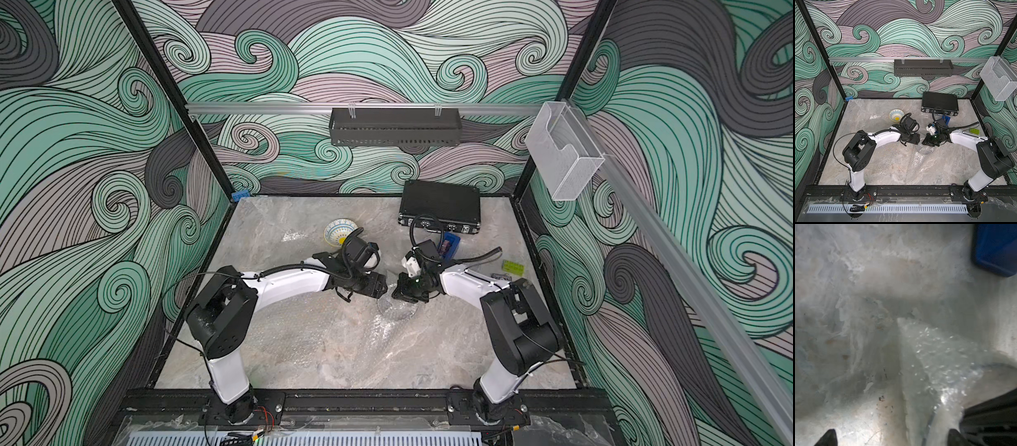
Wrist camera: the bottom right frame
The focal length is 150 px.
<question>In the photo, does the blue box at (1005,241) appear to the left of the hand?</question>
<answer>no</answer>
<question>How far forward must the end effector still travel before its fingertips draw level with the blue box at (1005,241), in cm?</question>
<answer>Around 10.9 centimetres to go.</answer>
